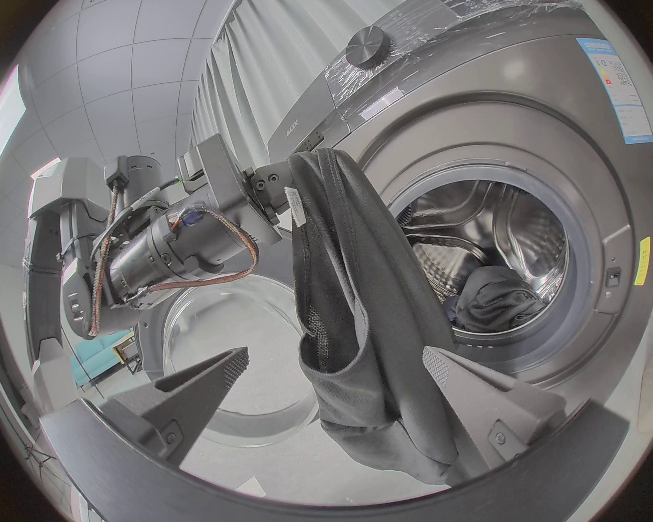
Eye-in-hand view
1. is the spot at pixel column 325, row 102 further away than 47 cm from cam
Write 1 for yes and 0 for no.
0
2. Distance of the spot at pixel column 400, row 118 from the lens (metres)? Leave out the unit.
0.170
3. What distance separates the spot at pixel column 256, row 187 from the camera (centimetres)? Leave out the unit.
12.8
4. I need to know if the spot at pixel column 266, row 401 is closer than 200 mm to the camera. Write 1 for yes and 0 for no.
0
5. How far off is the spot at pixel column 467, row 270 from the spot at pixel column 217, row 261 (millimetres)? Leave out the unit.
584
